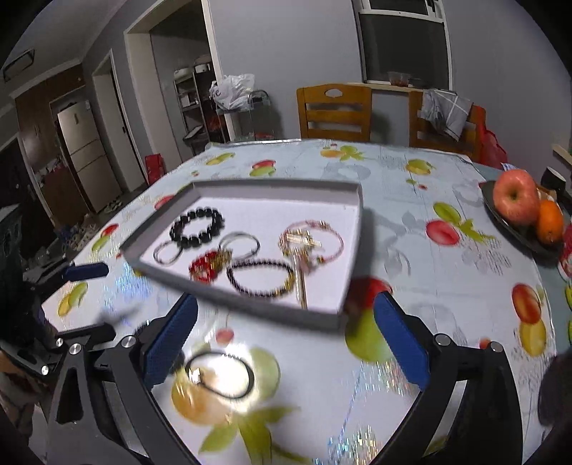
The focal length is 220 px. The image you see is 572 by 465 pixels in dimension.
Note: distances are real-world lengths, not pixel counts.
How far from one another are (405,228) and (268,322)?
20.1 cm

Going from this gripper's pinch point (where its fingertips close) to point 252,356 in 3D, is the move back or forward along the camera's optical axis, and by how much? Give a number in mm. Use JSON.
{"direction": "forward", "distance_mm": 31}

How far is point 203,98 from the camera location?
2.02 m

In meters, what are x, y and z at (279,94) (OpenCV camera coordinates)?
(-0.026, -0.864, 1.161)

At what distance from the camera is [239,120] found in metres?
1.39

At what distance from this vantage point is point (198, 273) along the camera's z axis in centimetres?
23.1

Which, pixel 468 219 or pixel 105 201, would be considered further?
pixel 105 201

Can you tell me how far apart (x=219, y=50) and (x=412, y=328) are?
1.69 meters

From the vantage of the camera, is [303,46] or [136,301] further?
[303,46]

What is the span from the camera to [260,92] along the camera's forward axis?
3.482 feet

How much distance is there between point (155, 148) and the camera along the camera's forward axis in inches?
77.85

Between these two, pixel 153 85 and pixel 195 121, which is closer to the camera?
pixel 153 85

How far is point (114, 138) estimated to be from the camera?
227.1cm

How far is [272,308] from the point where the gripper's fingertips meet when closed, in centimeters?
4.3

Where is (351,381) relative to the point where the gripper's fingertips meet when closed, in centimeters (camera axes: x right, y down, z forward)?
(4.9, 7.2, 0.3)

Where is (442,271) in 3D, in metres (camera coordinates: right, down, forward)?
(0.171, 0.039, 0.190)

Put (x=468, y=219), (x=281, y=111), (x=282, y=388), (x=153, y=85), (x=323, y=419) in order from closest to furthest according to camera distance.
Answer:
1. (x=323, y=419)
2. (x=282, y=388)
3. (x=468, y=219)
4. (x=281, y=111)
5. (x=153, y=85)

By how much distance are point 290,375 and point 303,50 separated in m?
1.39

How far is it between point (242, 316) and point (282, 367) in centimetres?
6.3

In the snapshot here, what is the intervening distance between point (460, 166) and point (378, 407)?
50.8 centimetres

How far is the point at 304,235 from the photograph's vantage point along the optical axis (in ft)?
0.86

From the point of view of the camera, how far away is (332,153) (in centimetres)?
47.2

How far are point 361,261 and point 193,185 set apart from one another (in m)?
0.32

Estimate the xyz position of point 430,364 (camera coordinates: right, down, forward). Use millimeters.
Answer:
(53, 47, 56)

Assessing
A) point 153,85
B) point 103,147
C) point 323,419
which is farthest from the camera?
point 103,147

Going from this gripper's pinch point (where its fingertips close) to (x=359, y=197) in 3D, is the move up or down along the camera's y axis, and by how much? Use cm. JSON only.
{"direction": "up", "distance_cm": 8.1}

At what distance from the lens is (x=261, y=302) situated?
0.536 feet
